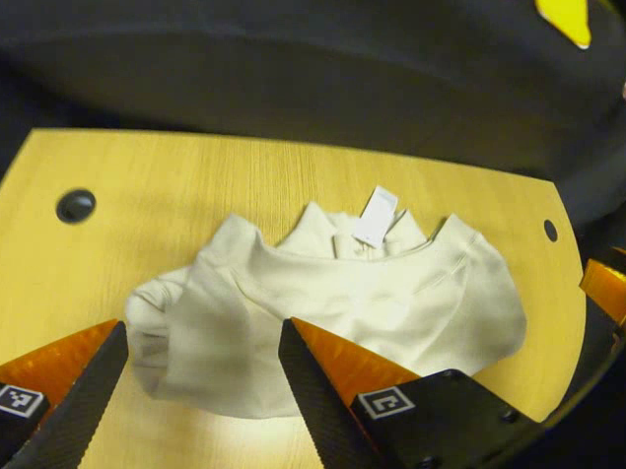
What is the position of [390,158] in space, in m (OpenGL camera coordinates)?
(0.127, 0.128, -0.473)

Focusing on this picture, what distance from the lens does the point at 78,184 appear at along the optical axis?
306mm

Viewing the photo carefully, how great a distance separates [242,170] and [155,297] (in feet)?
0.683

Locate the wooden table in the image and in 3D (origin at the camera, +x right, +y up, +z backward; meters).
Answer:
(45, 284), at (-0.272, -0.071, -0.241)

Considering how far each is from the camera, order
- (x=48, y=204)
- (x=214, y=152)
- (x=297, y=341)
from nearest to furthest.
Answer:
(x=297, y=341), (x=48, y=204), (x=214, y=152)

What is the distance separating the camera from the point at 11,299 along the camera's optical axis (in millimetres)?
217

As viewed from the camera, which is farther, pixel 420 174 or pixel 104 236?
pixel 420 174

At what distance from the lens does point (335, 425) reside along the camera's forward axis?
0.086 metres

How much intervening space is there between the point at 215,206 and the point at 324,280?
0.156 meters

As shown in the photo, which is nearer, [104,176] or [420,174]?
[104,176]

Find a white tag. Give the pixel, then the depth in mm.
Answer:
[378, 216], 396 mm

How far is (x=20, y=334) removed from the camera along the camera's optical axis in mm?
205

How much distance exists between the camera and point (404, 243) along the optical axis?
0.381 m

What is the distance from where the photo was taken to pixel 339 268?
342mm

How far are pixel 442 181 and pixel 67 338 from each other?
1.678ft

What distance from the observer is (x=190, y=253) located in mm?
311

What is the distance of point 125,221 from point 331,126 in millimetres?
309

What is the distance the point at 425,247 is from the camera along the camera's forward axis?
386 mm

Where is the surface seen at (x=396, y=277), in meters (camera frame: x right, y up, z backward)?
(0.100, -0.056, -0.357)

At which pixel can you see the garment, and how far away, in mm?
(332, 303), 322 mm
